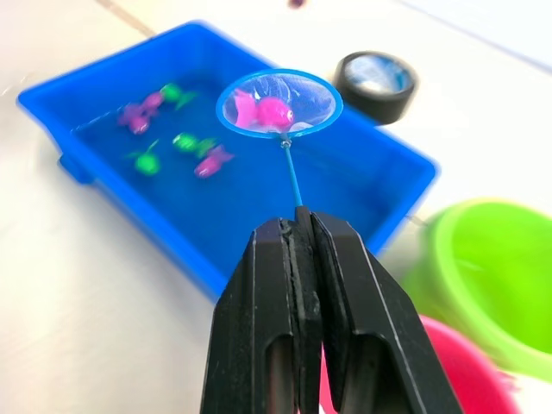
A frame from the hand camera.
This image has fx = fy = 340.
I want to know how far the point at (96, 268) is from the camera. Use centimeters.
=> 27.0 cm
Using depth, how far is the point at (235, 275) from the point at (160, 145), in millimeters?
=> 291 mm
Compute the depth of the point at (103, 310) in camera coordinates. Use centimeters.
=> 25.2 cm
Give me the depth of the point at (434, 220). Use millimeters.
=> 232 mm
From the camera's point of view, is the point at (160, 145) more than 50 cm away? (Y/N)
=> N
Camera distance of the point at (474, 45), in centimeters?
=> 53.9 cm
